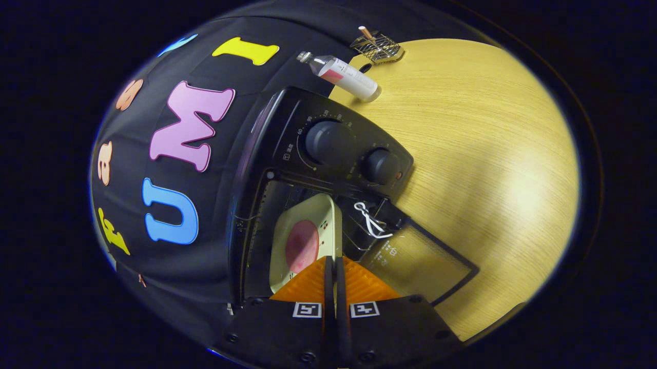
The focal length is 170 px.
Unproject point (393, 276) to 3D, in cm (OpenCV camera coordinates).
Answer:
(8.8, 14.3, 20.5)

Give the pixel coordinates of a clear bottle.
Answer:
(341, 76)

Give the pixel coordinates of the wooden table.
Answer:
[487,154]

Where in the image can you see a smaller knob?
(381,166)

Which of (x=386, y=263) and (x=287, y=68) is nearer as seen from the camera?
(x=386, y=263)

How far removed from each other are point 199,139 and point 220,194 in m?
0.270

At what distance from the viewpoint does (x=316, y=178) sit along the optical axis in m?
0.132

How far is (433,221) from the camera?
0.603 ft

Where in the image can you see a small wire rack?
(377,46)

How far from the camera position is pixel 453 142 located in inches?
6.83

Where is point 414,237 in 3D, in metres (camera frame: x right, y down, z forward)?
(0.109, 0.070, 0.199)

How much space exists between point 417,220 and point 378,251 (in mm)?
85

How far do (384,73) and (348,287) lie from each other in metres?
0.469

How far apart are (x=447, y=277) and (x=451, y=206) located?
0.101 m

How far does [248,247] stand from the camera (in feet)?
0.433

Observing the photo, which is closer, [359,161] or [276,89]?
[359,161]

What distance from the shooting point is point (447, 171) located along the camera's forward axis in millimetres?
179

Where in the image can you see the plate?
(287, 266)

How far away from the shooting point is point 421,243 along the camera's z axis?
18.9 cm

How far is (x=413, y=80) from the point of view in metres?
0.229

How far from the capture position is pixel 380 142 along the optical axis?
14.8 centimetres

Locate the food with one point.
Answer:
(302, 246)

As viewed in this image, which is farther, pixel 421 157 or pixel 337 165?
pixel 421 157
